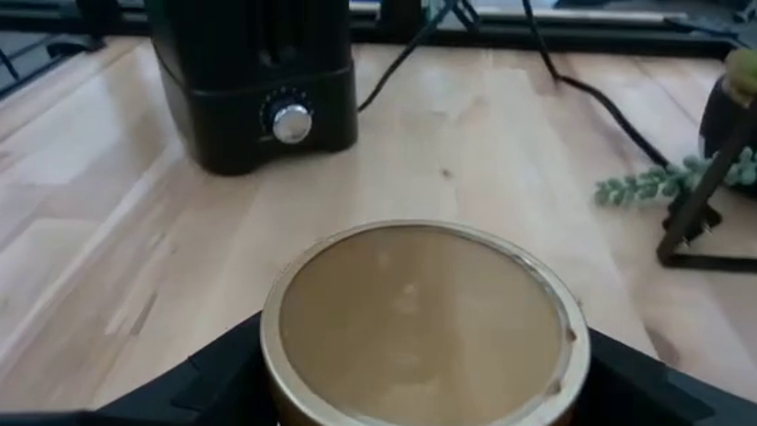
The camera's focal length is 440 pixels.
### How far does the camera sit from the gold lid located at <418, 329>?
108 mm.

